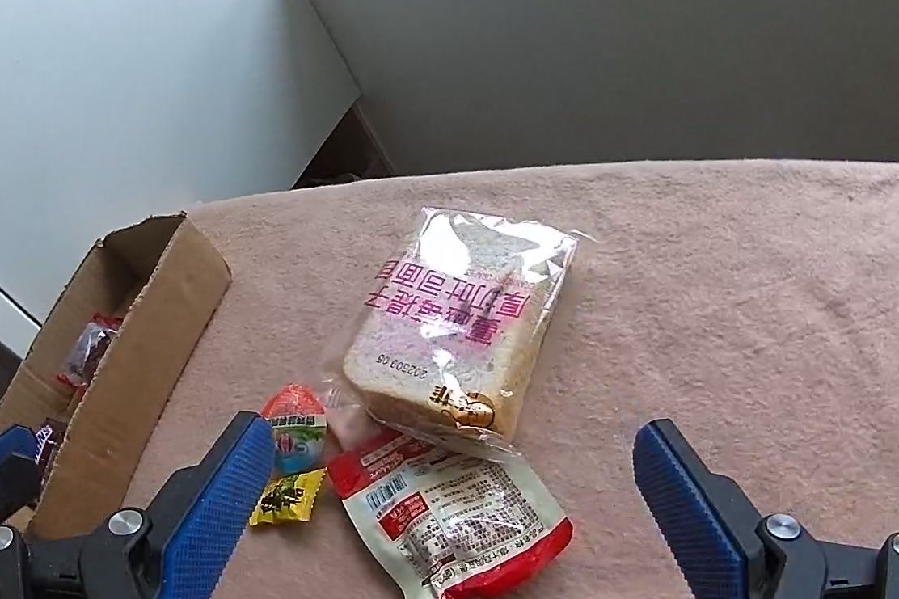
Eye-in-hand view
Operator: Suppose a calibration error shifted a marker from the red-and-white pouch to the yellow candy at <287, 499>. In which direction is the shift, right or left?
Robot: Left
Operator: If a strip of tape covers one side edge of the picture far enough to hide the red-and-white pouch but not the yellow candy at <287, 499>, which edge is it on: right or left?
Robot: Right
